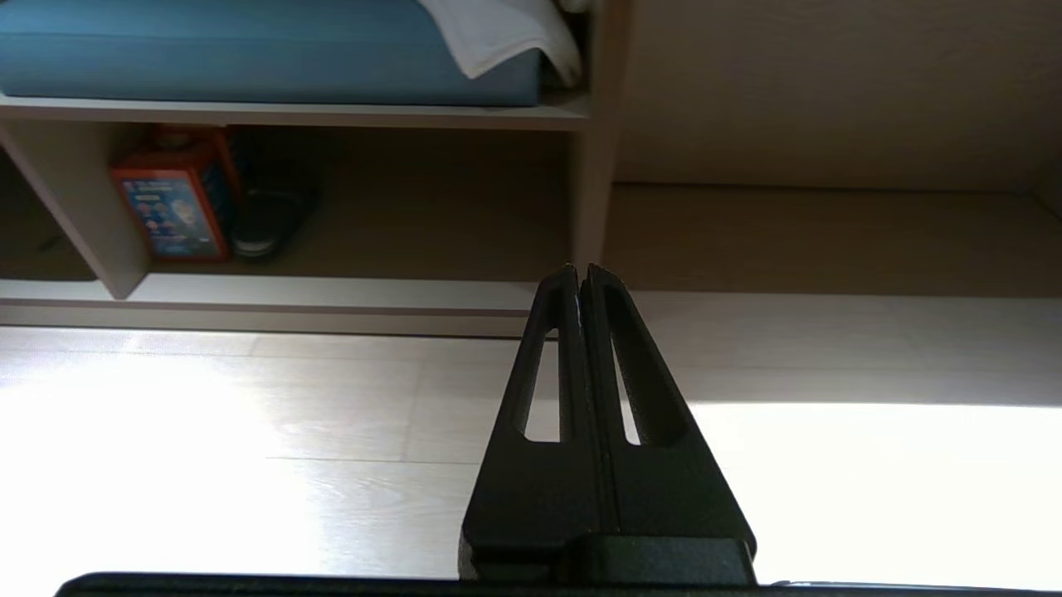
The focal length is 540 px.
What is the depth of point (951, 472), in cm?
80.8
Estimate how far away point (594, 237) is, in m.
0.814
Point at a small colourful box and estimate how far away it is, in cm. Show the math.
Location: (171, 181)
Edge pixels: (167, 150), (181, 259)
Span in the image = √((181 - 167)² + (259 - 150)²) = 110 px
True span ≈ 19.6 cm
Distance = focal length × true span / span in the image = 540 × 19.6 / 110 = 96.2 cm
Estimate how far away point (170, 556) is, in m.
0.705
